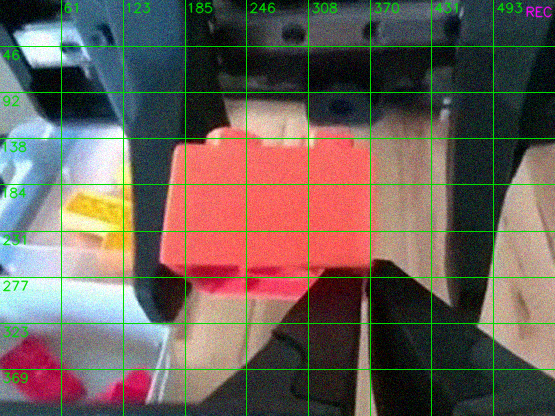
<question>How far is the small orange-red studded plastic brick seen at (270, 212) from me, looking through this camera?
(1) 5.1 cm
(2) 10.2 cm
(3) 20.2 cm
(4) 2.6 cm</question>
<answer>(2)</answer>
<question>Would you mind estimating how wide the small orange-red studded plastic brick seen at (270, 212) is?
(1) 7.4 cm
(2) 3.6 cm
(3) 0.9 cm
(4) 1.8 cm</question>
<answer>(2)</answer>
